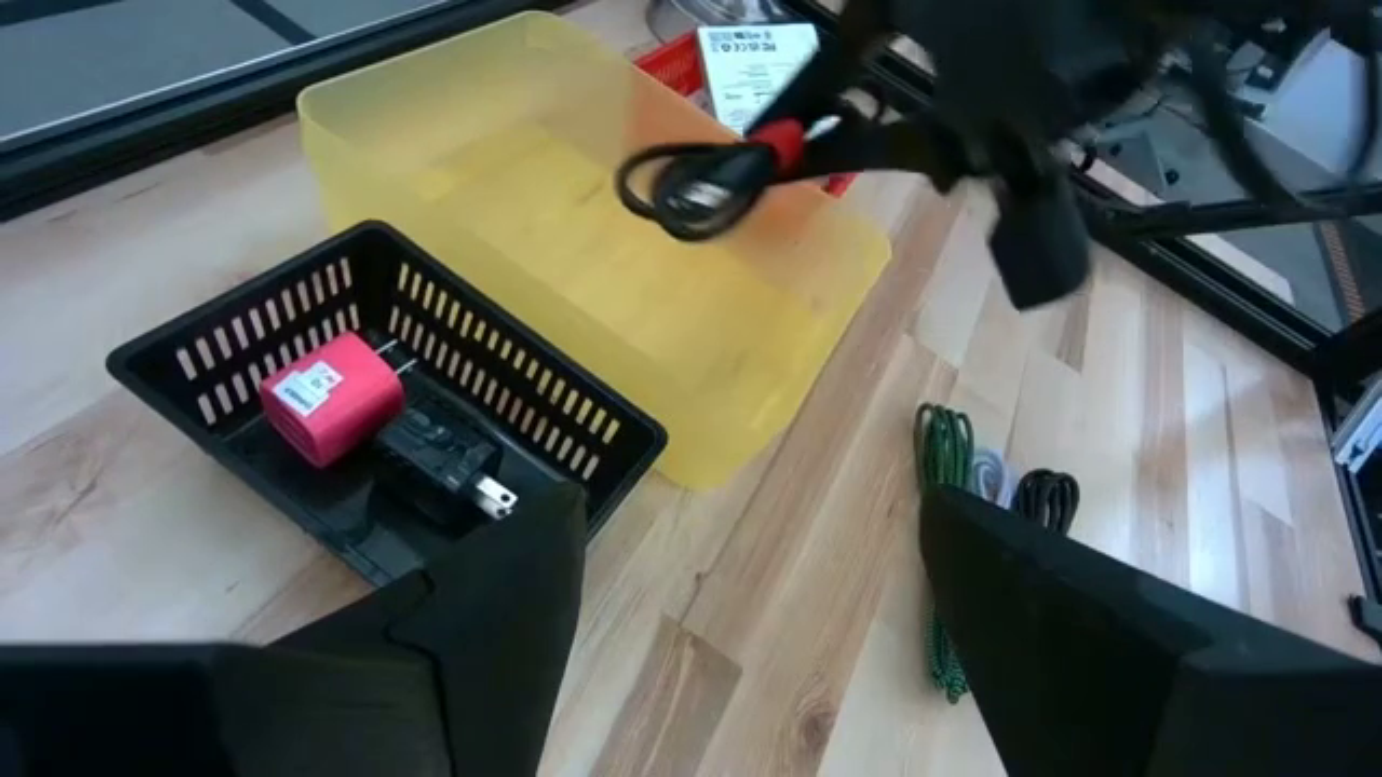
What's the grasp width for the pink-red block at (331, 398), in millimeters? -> Best guess: 46 millimeters.
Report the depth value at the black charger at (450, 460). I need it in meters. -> Roughly 0.261 meters.
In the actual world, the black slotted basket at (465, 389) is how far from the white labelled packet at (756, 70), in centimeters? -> About 30.4 centimeters, straight-line.
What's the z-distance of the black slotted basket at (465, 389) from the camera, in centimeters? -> Depth: 31.1 centimeters.
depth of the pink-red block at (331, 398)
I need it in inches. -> Its depth is about 10.1 inches.
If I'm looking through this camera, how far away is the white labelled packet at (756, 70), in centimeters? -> Its depth is about 46.9 centimeters.
